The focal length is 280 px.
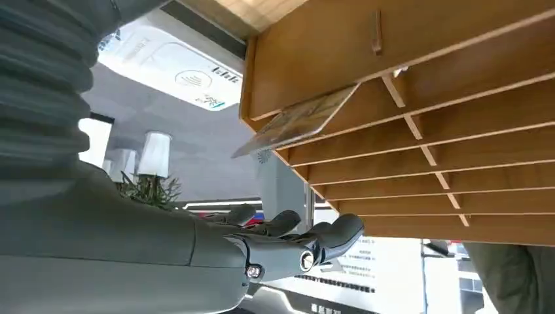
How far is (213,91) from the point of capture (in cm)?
24.6

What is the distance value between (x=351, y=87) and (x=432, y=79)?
0.130ft

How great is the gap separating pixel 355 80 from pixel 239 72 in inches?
4.06

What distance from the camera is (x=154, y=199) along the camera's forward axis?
261.2 centimetres

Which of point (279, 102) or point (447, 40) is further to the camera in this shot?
point (279, 102)

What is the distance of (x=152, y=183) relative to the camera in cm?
270.6

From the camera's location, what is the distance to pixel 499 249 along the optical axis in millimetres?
683

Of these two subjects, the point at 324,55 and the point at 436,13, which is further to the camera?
the point at 324,55

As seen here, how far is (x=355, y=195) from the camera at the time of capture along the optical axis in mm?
235

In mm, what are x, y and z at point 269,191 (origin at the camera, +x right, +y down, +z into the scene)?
(-39, 154, 1356)

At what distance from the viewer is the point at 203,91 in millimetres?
247

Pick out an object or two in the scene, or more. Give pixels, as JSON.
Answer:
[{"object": "card", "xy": [298, 121]}]

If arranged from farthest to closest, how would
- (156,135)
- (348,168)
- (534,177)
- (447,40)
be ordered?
(156,135)
(348,168)
(534,177)
(447,40)

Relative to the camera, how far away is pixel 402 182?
21.0 centimetres

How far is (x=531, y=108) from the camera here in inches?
4.96

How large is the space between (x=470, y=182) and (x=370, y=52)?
0.358ft

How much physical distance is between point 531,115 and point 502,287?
0.77 meters

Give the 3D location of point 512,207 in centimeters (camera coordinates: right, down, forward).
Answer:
(14.9, 3.1, 17.9)
